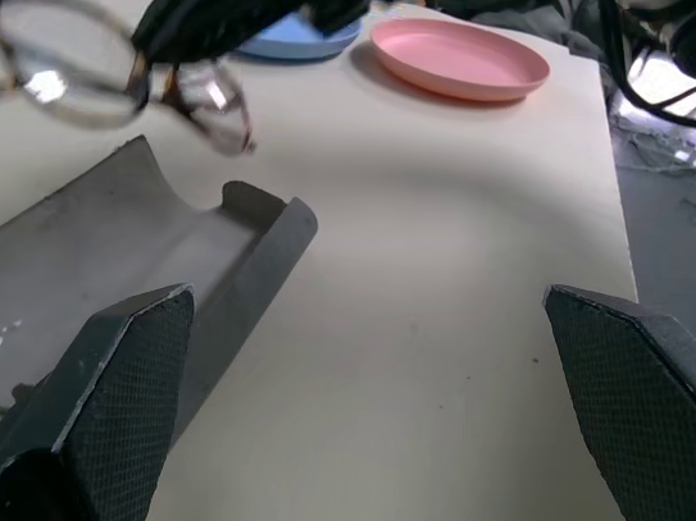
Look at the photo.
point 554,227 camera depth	34.6 centimeters
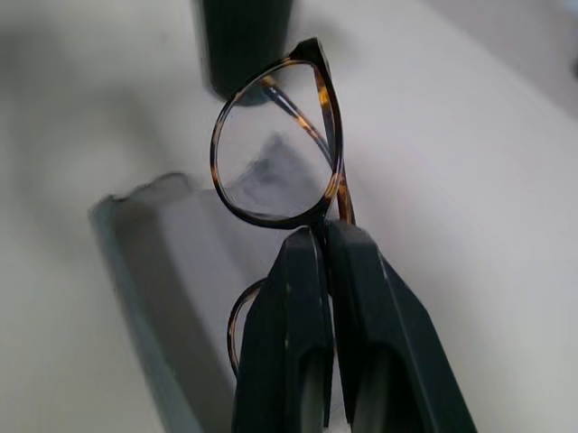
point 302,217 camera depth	10.2 centimeters
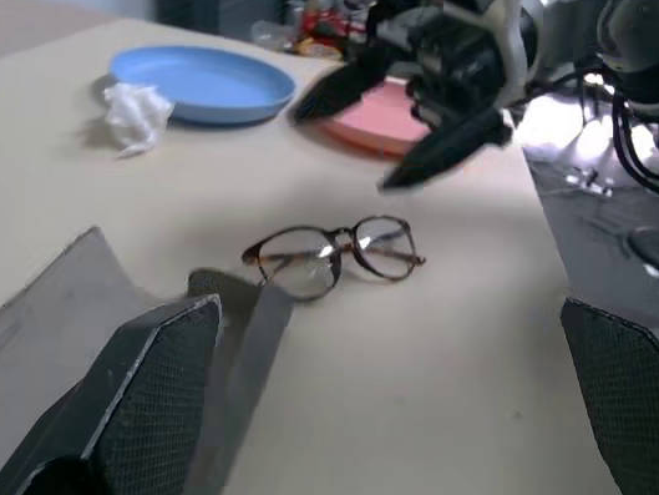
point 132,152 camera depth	41.4 centimeters
